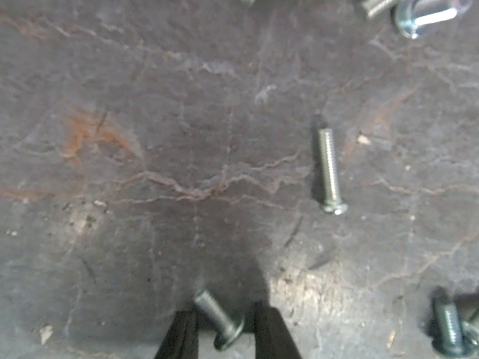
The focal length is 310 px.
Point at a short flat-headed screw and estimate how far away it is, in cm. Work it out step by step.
Location: (227, 326)
Edge pixels: (210, 293), (234, 342)
Apparent size = sqrt((234 - 210)^2 + (342 - 293)^2) = 55 px
True size: about 1.7 cm
Depth = focal length * true size / apparent size = 310 * 1.7 / 55 = 9.6 cm
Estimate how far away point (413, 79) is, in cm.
8.4
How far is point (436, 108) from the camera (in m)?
0.086
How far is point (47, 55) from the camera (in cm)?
7.6
